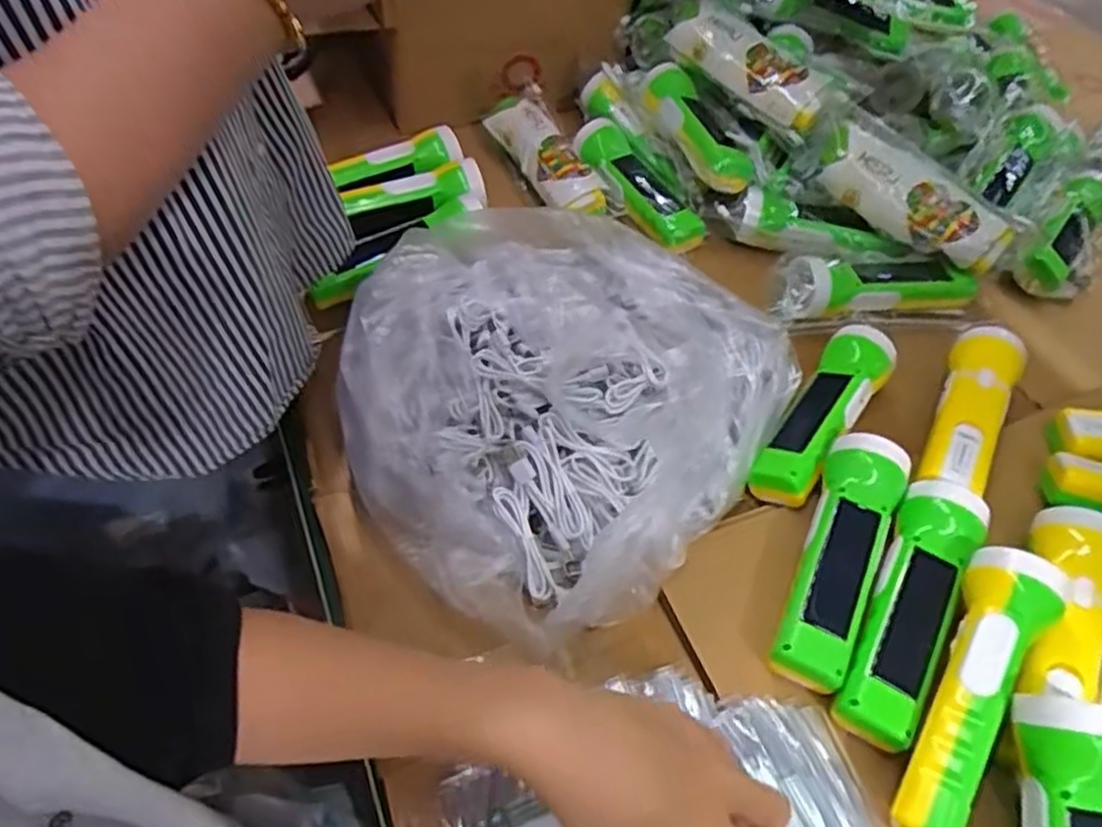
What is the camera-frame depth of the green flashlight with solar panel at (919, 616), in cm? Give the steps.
Opposite edges: (956, 484), (865, 738)
Real size across the line of sight ≈ 16.5 cm
Size in pixels = √((956 − 865)² + (738 − 484)²) = 270 px
Focal length ≈ 760 px
Distance from the camera = focal length × real size / size in pixels = 760 × 16.5 / 270 = 46.4 cm
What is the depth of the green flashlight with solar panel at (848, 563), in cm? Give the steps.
Opposite edges: (878, 434), (797, 683)
Real size across the line of sight ≈ 16.1 cm
Size in pixels = √((878 − 797)² + (683 − 434)²) = 262 px
Distance from the camera = focal length × real size / size in pixels = 760 × 16.1 / 262 = 46.7 cm
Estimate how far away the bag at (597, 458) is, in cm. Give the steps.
Opposite edges: (356, 292), (714, 525)
Real size across the line of sight ≈ 29.6 cm
Size in pixels = √((714 − 356)² + (525 − 292)²) = 427 px
Distance from the camera = focal length × real size / size in pixels = 760 × 29.6 / 427 = 52.7 cm
